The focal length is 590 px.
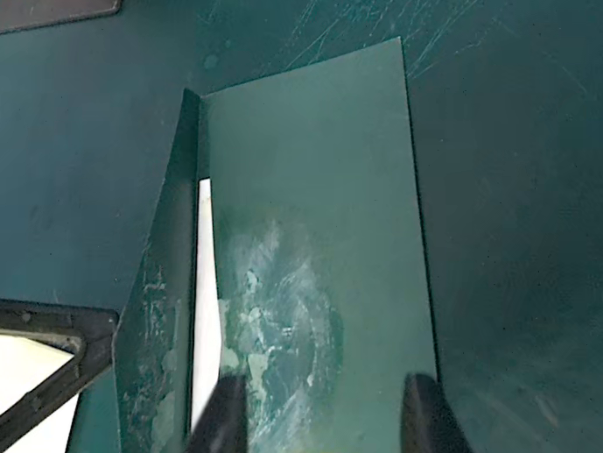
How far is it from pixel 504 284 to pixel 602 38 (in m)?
0.092

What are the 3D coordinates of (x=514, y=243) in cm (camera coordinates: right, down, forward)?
(7.7, 0.4, 21.8)

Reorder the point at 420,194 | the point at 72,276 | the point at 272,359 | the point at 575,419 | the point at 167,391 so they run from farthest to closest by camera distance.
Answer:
the point at 72,276 → the point at 167,391 → the point at 272,359 → the point at 420,194 → the point at 575,419

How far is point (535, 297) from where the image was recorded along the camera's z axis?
0.213 meters

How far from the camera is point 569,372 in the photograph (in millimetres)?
205

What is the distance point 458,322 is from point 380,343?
31 millimetres

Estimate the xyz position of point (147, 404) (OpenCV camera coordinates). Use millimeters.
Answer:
(-66, 68, 278)

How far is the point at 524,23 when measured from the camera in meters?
0.226

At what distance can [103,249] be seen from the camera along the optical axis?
323mm

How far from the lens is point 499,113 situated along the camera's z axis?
0.227m

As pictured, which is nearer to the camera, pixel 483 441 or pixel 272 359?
pixel 483 441

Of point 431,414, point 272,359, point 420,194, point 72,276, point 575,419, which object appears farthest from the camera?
point 72,276

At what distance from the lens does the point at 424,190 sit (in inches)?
9.37

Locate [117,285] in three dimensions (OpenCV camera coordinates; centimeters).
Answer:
(-9.3, 2.4, 31.3)

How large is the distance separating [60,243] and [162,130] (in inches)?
3.34

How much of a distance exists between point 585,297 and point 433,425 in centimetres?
13.5

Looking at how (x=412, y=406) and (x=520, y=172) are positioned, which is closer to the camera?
(x=412, y=406)

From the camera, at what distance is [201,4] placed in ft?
1.049

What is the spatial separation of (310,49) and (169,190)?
0.307ft

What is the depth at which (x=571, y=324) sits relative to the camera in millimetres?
206

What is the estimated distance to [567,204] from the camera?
211 mm

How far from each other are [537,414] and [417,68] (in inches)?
5.00

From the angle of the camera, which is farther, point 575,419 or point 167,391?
point 167,391
